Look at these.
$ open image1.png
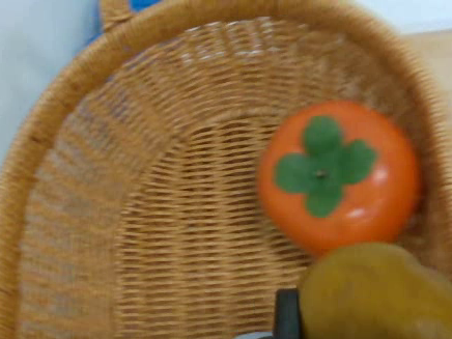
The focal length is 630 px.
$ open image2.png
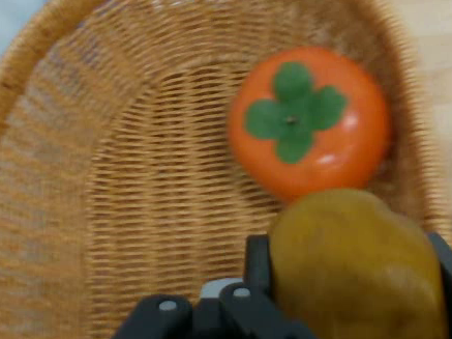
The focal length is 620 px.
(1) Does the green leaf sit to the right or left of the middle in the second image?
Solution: Right.
